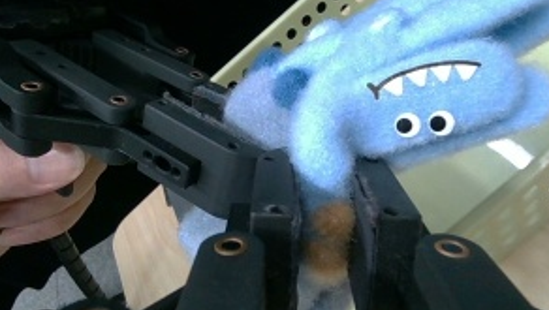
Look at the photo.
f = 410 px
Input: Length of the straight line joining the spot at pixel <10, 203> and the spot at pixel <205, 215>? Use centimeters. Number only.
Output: 9.7
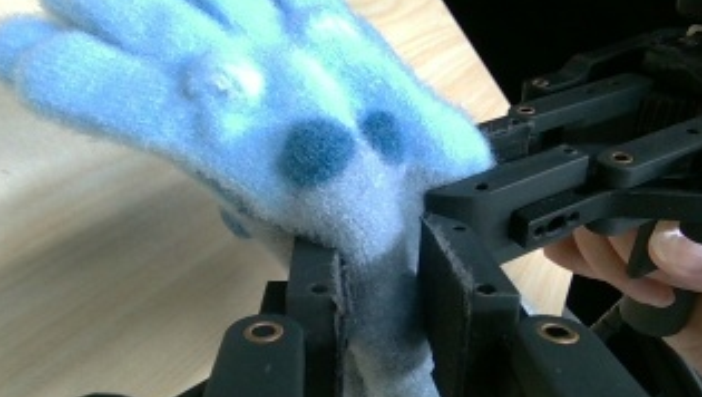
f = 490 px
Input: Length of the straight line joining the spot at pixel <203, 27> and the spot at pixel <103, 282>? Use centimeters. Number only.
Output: 9.7
